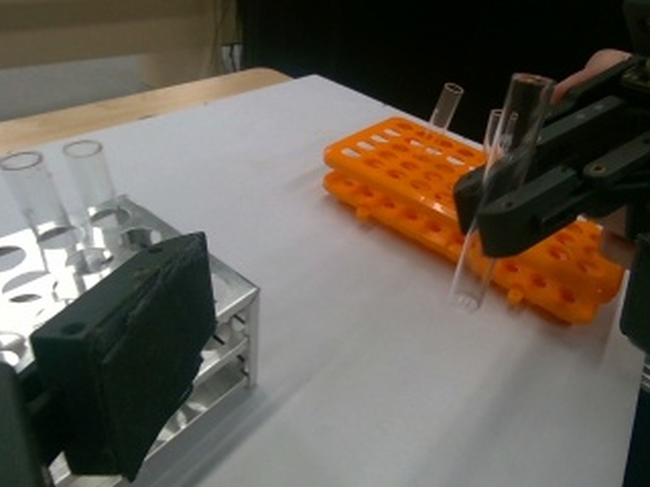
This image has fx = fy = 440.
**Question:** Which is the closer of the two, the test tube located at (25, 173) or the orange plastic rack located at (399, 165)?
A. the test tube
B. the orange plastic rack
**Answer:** A

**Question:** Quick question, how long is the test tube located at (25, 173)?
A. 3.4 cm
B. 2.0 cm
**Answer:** A

